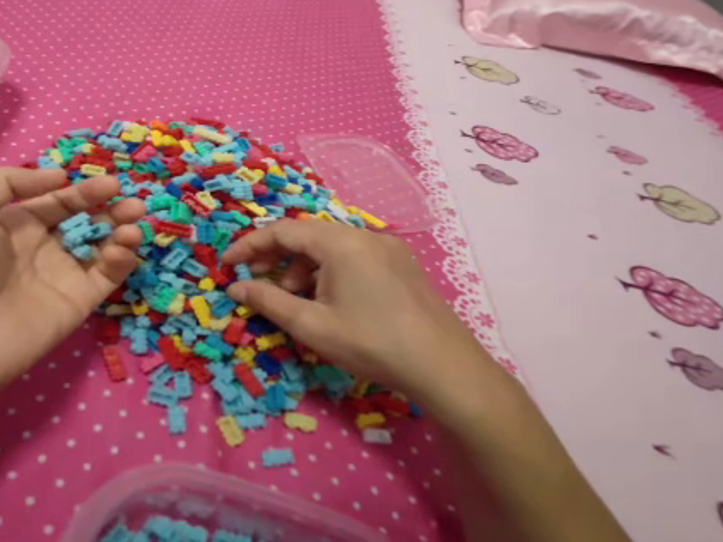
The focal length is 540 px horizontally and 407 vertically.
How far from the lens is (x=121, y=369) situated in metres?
0.261

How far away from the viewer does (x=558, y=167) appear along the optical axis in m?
0.596

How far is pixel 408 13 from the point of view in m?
0.759

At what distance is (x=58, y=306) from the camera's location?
19.8 cm

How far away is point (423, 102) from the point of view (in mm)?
582

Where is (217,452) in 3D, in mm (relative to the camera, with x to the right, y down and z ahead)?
(-65, 103, 263)

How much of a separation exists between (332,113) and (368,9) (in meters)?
0.373

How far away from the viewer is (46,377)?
0.800ft

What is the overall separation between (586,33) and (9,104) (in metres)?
0.864

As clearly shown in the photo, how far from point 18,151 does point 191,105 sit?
0.516ft

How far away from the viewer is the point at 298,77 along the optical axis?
50.6 centimetres

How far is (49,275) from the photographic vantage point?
20.9 centimetres

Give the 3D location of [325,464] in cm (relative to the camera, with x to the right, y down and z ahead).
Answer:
(-2.0, 11.3, 28.5)

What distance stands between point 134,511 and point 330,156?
324mm

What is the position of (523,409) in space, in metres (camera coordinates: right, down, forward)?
(0.054, 0.061, 0.235)

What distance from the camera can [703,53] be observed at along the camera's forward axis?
0.890 metres

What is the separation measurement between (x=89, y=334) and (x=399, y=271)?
156 mm
